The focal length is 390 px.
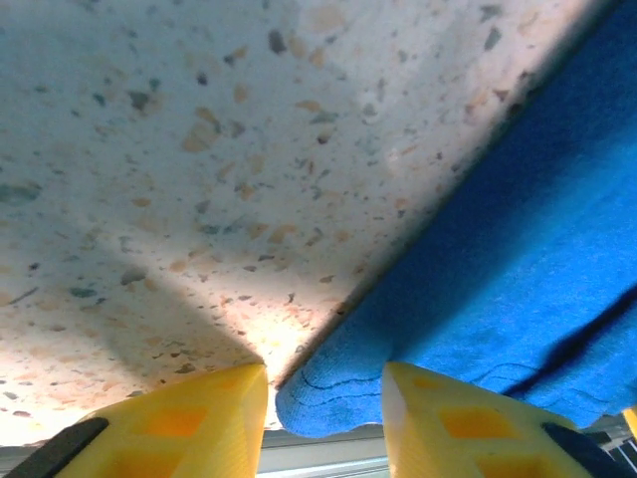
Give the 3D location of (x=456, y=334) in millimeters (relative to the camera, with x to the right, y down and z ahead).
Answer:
(35, 24, 98)

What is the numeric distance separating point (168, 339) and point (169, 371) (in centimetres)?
1.2

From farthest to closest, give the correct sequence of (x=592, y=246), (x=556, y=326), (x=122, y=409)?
(x=556, y=326)
(x=592, y=246)
(x=122, y=409)

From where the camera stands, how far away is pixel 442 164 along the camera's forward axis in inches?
2.39

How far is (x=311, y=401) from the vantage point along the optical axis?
0.317 ft

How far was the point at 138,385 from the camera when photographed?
80 mm

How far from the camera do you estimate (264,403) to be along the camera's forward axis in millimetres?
84

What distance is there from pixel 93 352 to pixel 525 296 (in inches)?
3.77

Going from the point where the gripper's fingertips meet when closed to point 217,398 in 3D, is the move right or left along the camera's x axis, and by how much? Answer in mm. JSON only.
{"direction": "left", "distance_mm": 20}

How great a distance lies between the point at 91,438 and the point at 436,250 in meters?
0.06

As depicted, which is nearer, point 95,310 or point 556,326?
point 95,310

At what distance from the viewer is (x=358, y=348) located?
0.09m

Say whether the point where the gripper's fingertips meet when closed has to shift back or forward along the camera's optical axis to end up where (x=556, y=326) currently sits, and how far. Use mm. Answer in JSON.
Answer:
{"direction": "forward", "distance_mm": 21}

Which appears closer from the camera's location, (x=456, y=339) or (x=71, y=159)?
(x=71, y=159)

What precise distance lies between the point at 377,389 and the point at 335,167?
70 millimetres

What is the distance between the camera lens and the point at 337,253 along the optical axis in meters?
0.07

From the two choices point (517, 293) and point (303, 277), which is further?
point (517, 293)

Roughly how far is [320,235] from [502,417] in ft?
0.14

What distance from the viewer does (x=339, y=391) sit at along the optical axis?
0.10 m

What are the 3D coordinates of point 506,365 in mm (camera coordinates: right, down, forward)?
(61, 42, 126)

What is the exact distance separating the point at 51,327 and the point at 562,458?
0.258 ft

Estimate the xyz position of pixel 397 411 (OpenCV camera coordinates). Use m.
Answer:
(0.015, 0.032, 0.072)

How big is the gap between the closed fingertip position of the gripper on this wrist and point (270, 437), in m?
0.07

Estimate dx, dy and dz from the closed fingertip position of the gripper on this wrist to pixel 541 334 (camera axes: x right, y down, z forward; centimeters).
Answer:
(6.6, -0.6, 2.2)

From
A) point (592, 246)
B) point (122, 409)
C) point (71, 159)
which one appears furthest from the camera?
point (592, 246)

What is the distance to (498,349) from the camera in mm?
114

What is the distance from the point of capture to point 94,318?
2.43 inches
